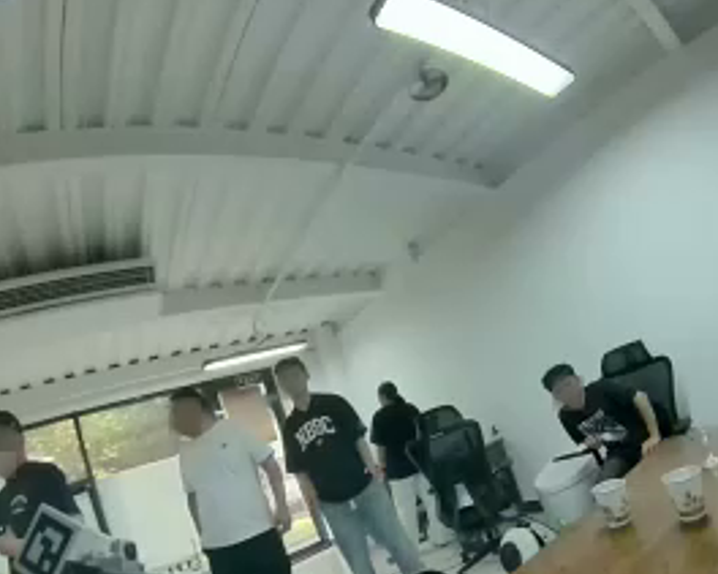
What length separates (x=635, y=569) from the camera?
443mm

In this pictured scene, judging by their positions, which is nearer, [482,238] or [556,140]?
[556,140]

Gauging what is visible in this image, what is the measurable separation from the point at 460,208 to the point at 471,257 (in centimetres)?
45.9

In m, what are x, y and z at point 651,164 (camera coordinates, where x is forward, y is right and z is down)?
(2.274, 1.800, -0.891)

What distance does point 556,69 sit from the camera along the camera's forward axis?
6.299 feet

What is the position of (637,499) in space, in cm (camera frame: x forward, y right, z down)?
(72.5, 65.4, 47.1)

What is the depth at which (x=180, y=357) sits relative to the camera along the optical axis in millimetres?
4929

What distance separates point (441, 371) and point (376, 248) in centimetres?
140.8

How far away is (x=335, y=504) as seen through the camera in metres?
1.998

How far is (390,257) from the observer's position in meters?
4.525

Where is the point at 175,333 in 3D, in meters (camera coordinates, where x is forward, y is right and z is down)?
(4.459, -2.030, 0.438)

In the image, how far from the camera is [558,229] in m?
2.874

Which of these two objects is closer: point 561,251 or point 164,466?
point 561,251

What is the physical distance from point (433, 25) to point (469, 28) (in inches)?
6.20

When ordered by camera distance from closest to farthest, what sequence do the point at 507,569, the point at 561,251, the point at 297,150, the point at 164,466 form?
1. the point at 507,569
2. the point at 297,150
3. the point at 561,251
4. the point at 164,466

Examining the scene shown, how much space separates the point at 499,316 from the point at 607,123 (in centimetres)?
172.0

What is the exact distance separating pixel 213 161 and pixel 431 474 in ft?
7.293

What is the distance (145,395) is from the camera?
4.647 m

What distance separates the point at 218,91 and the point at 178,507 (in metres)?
4.165

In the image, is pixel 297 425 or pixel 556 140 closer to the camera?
pixel 297 425

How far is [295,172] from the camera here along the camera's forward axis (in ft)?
9.302

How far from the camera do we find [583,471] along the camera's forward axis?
2.209m

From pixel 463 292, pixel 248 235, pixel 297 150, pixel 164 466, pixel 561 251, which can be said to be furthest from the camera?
pixel 164 466
